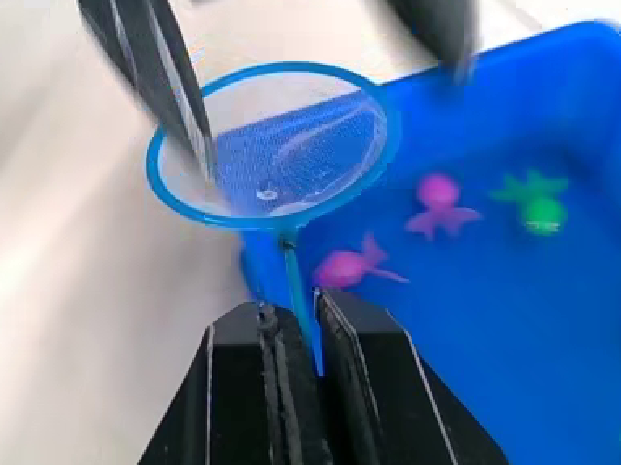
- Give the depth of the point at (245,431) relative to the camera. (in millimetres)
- Around 62 millimetres
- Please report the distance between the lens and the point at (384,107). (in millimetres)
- Around 178 millimetres
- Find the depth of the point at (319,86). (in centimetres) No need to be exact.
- Around 19 centimetres
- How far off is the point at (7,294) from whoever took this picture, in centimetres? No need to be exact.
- Around 33 centimetres
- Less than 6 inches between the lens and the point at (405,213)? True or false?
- False
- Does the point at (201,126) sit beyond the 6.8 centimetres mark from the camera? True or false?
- True
